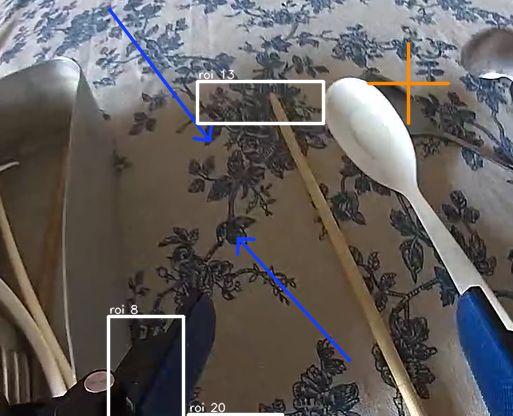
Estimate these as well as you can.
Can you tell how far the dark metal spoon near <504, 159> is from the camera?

192 millimetres

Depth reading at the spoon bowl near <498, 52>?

218 millimetres

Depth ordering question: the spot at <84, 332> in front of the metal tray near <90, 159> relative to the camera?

yes

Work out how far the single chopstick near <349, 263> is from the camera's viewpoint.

172 millimetres

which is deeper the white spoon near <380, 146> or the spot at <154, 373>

the white spoon near <380, 146>

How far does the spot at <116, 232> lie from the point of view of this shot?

195 millimetres

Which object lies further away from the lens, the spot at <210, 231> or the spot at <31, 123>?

the spot at <31, 123>

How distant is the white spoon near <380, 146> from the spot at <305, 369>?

108 millimetres

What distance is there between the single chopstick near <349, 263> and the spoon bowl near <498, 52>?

168 millimetres

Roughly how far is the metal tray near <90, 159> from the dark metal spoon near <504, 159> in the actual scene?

203 millimetres

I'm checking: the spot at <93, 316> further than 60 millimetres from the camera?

yes

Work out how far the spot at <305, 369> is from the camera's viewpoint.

152 millimetres

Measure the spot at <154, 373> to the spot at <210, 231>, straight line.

110 millimetres

